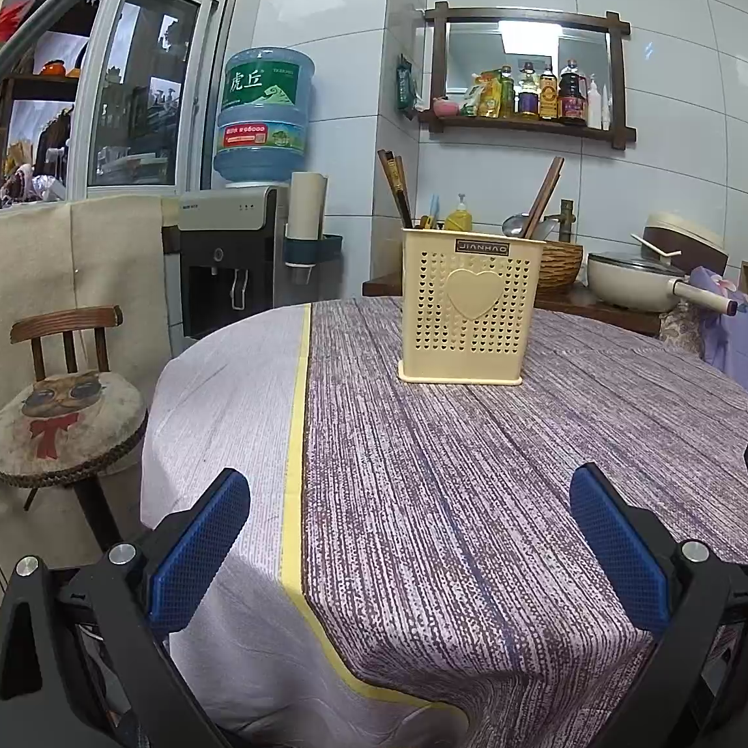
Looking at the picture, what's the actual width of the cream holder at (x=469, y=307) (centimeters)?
13.2 cm
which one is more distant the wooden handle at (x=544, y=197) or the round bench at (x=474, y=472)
The wooden handle
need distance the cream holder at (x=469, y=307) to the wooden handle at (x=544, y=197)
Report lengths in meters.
0.163 m
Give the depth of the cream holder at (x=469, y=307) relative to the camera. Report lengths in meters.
0.388 m
